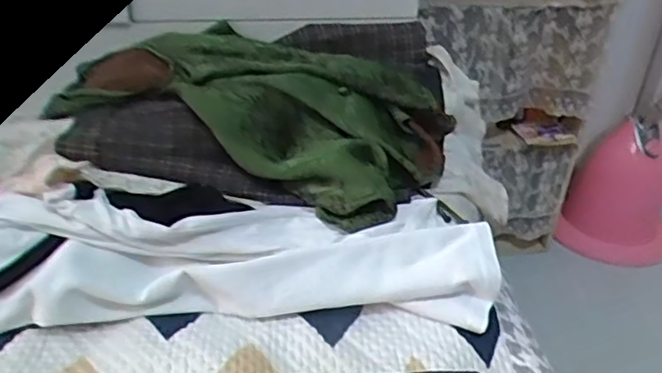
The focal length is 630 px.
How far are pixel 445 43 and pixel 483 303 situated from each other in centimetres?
73.3

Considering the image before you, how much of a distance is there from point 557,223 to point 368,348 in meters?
1.160

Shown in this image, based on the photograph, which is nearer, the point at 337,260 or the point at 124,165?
the point at 337,260

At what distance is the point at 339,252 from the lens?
59.4cm

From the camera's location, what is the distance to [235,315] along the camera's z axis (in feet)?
1.915

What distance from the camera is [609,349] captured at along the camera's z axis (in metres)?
1.645

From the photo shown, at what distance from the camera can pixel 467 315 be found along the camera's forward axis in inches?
23.61

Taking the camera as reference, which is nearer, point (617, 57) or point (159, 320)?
point (159, 320)

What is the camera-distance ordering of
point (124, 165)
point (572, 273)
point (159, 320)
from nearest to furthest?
point (159, 320) < point (124, 165) < point (572, 273)

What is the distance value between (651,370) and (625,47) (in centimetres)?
84.0

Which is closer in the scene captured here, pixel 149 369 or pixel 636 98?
pixel 149 369

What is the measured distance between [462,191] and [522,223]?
879mm

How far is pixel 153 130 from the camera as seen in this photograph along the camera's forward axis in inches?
27.87

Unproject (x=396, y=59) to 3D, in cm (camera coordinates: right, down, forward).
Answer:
(8.5, -16.5, 81.7)

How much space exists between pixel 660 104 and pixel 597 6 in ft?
1.290

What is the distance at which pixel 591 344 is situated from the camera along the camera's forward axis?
5.390 feet

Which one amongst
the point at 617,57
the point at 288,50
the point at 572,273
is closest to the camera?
the point at 288,50

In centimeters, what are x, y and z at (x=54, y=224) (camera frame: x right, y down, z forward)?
(-25.1, 3.5, 57.1)

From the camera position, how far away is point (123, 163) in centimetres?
71.1

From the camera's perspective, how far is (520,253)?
162.0cm

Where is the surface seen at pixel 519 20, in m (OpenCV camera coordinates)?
(0.372, -0.327, 1.243)

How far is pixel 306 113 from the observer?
2.317 feet

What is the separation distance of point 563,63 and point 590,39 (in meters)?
0.071
